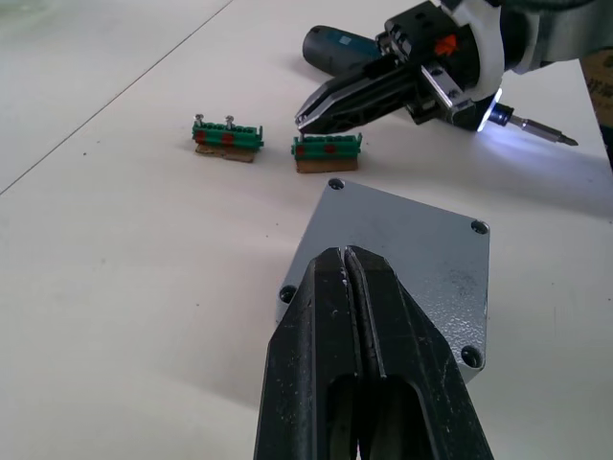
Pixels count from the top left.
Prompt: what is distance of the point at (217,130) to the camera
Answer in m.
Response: about 0.253 meters

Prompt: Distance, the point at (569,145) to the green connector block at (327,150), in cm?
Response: about 20.7 centimeters

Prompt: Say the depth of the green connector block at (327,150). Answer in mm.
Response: about 253 millimeters

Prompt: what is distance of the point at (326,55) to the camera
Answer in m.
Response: about 0.309 meters

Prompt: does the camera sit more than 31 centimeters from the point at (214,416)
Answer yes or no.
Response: no

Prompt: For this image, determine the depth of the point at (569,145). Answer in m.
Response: about 0.304 meters

